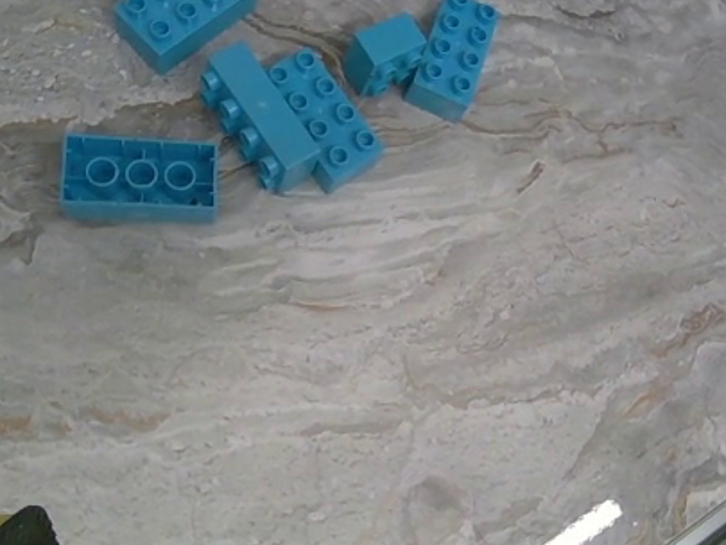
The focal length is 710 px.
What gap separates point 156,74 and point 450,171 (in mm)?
153

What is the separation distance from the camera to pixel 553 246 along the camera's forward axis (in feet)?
1.210

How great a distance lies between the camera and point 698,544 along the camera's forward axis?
1.128 feet

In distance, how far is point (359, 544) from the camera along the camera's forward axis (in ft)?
1.002

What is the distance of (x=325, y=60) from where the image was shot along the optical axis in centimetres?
36.7

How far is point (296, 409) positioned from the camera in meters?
0.315

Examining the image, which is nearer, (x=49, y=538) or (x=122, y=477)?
(x=49, y=538)

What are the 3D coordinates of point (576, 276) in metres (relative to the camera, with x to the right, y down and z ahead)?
(0.112, 0.002, 0.367)

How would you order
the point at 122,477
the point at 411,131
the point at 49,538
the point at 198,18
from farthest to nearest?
the point at 411,131
the point at 198,18
the point at 122,477
the point at 49,538

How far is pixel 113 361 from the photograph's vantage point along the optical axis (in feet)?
0.992

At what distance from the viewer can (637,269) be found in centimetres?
37.8

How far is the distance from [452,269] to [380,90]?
98 mm

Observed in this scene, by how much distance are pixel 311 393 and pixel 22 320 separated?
126mm

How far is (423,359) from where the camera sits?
1.100 feet

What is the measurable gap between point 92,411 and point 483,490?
0.177 meters

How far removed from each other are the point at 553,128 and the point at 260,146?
0.168 meters

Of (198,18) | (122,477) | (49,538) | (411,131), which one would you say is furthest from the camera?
(411,131)

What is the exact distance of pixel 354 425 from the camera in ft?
1.047

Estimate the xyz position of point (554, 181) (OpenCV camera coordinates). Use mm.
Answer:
(104, -49, 380)

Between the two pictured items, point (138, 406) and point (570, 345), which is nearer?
point (138, 406)

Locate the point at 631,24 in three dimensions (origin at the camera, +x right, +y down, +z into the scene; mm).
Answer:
(163, -151, 424)

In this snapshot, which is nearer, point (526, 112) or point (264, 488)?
point (264, 488)

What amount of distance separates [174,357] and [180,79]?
0.444ft
